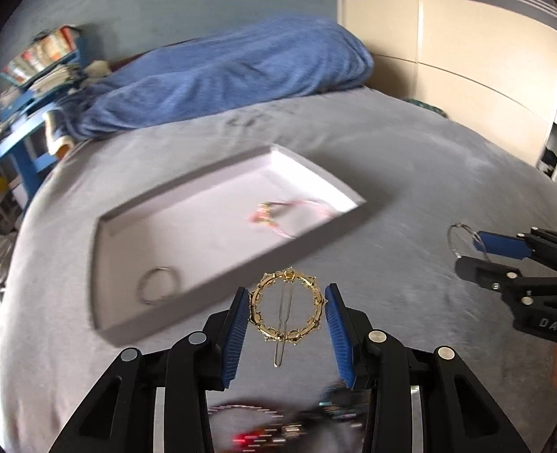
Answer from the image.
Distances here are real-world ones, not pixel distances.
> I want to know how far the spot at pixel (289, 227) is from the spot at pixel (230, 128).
0.387 meters
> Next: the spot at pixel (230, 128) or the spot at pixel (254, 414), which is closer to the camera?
the spot at pixel (254, 414)
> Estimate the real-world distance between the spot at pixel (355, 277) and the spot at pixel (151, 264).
0.217 meters
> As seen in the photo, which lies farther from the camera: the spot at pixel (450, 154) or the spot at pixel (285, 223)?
the spot at pixel (450, 154)
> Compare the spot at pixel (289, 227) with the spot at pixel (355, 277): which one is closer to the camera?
the spot at pixel (355, 277)
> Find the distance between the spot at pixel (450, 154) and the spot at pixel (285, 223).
0.420 meters
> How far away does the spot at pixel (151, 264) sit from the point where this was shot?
0.236 meters
